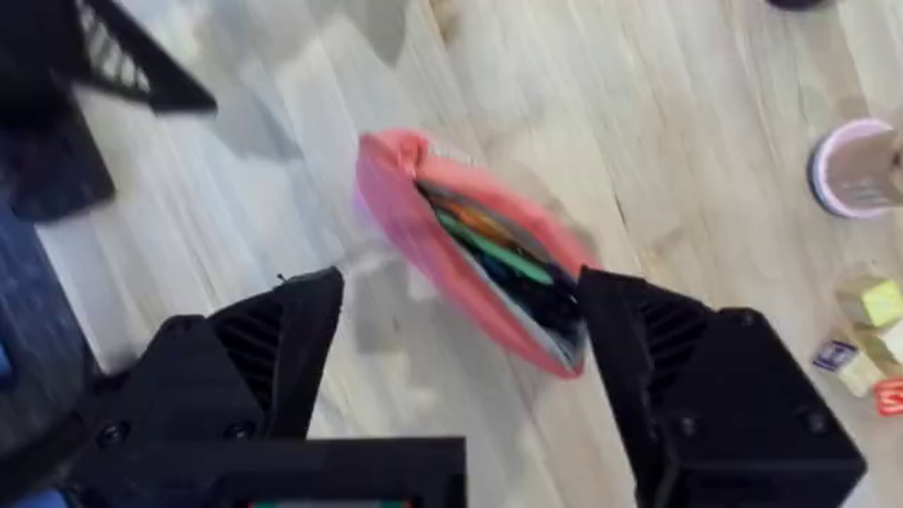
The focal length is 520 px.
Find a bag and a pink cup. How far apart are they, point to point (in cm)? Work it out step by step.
Bag: at (422, 232), depth ≈ 35.3 cm
Pink cup: at (854, 167), depth ≈ 40.0 cm
Gap across the image ≈ 33.6 cm
Depth gap = 40.0 - 35.3 = 4.7 cm
Distance = √(gap across the image² + depth gap²) = √(33.6² + 4.7²) = 33.9 cm
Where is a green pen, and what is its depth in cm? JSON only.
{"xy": [497, 253], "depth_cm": 38.2}
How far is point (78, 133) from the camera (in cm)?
40.2
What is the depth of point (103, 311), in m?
0.42
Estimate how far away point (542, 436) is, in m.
0.45
